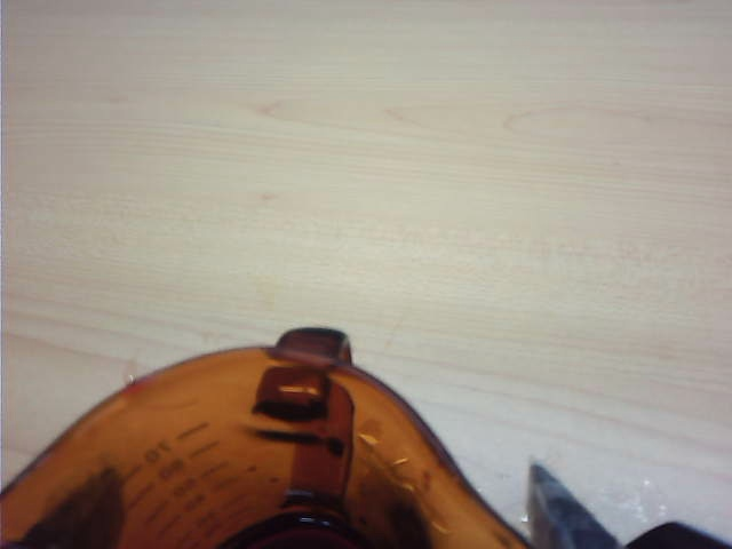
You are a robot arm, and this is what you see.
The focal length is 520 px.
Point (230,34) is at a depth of 36.8 cm.
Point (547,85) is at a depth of 28.3 cm.
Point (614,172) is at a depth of 22.0 cm.
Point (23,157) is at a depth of 25.8 cm.
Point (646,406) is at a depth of 14.0 cm.
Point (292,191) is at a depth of 22.4 cm.
